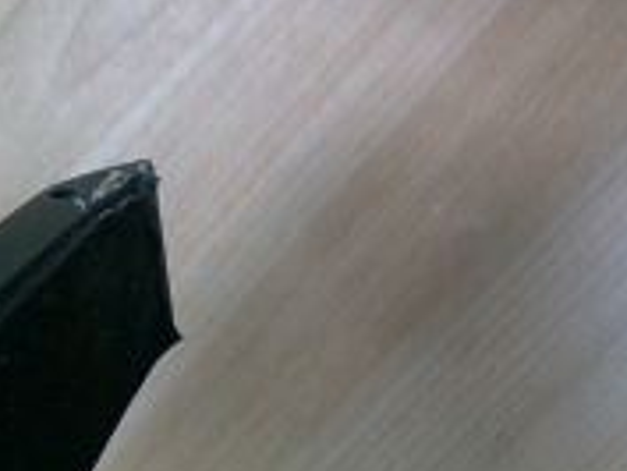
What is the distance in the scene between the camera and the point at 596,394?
13.2 cm

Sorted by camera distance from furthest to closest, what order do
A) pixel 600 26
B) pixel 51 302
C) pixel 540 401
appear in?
pixel 540 401
pixel 600 26
pixel 51 302

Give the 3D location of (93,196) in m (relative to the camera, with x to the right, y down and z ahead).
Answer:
(-0.022, -0.004, 0.086)

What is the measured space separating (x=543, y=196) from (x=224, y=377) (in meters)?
0.066

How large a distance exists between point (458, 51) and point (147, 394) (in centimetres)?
8.3

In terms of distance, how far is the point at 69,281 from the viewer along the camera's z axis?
7.7 centimetres

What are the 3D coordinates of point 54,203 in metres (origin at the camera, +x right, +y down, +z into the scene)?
(-0.026, -0.004, 0.086)

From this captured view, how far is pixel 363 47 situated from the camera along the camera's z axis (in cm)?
12.3

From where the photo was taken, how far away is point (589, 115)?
11.8 centimetres

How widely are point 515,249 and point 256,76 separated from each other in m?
0.052

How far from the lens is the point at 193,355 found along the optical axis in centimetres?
14.5

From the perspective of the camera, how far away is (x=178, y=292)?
14.2 centimetres

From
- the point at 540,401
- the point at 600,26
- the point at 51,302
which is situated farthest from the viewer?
the point at 540,401

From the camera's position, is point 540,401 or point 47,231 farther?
point 540,401

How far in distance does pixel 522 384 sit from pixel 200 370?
58 millimetres

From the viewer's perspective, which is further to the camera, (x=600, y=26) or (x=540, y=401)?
(x=540, y=401)

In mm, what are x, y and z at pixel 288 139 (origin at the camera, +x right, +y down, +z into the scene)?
(-4, -16, 130)

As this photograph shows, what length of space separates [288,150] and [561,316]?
0.179ft

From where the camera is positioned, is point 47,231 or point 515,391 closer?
point 47,231

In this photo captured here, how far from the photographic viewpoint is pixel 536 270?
128 millimetres

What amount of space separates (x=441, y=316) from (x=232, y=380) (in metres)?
0.040

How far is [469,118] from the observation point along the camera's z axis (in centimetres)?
12.3

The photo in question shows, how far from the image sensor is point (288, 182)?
13.2cm
